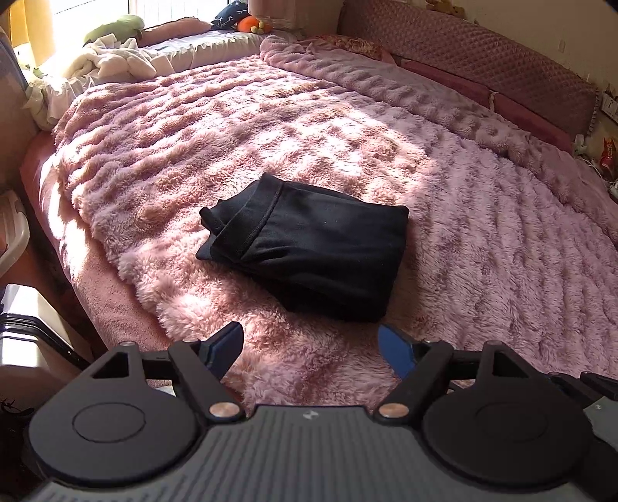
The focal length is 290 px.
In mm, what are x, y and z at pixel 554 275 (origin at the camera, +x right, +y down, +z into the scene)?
(446, 31, 383)

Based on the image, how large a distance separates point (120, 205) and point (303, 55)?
1111 mm

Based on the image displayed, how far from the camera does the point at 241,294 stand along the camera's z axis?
331mm

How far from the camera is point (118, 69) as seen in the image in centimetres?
75.6

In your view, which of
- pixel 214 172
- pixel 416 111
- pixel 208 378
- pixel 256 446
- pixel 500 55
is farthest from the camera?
pixel 500 55

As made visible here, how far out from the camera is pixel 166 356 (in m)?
0.09

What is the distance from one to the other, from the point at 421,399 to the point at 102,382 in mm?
88

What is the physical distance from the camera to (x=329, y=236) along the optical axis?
357 millimetres

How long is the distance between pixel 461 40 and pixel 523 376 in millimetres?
2225

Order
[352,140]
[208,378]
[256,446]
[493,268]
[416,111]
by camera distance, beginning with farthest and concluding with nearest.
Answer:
[416,111] > [352,140] > [493,268] > [208,378] > [256,446]

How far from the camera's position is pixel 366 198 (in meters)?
0.47

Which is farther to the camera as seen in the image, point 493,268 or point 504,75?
point 504,75

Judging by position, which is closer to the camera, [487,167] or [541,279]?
[541,279]

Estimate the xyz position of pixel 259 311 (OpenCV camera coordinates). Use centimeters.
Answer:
(-5.7, 5.9, 31.7)

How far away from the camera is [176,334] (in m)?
0.28

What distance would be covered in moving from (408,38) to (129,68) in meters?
1.81

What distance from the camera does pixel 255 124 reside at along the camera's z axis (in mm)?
594

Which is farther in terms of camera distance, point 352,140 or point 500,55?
point 500,55

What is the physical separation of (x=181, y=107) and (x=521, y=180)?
0.94 meters

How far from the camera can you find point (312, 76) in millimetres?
999

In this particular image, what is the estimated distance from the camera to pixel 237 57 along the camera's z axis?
1.19 meters

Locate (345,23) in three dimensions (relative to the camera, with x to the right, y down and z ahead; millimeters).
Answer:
(278, -1846, 1696)

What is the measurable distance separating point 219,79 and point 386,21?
1.58 meters
